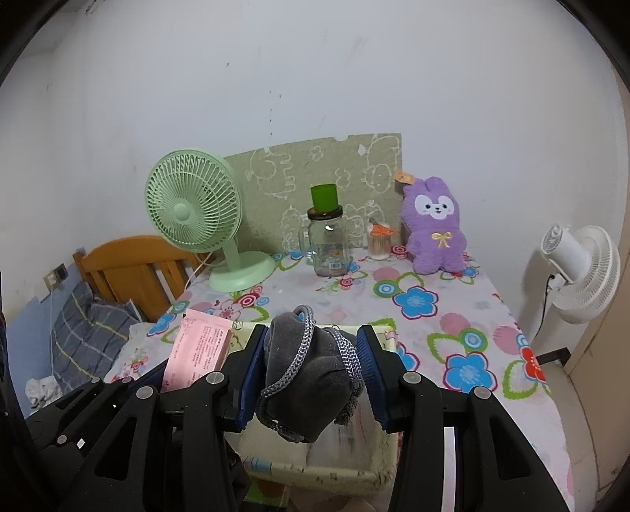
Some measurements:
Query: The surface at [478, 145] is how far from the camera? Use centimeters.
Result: 43.2
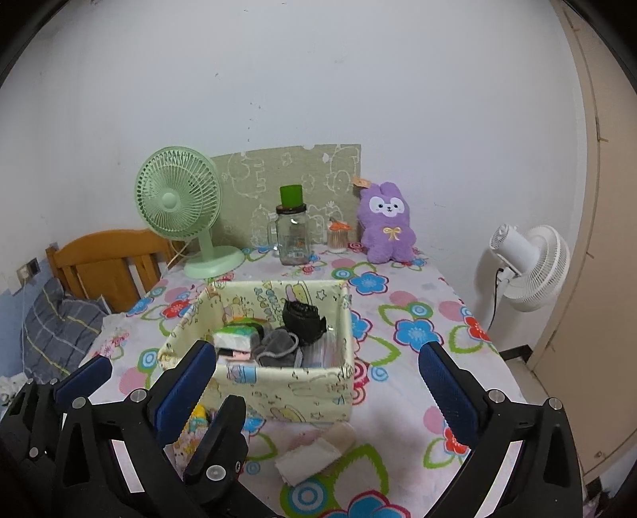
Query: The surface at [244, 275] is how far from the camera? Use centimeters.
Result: 56.2
